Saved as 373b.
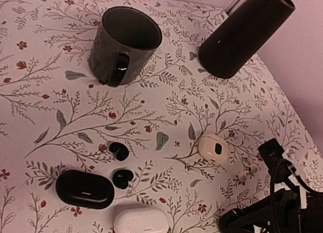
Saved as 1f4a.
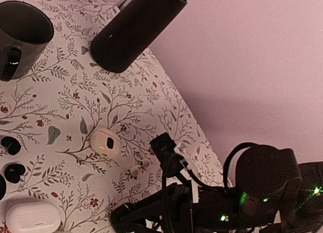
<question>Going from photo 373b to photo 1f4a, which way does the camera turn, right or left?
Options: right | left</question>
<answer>right</answer>
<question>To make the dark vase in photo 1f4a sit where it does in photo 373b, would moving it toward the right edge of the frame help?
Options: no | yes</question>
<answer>yes</answer>
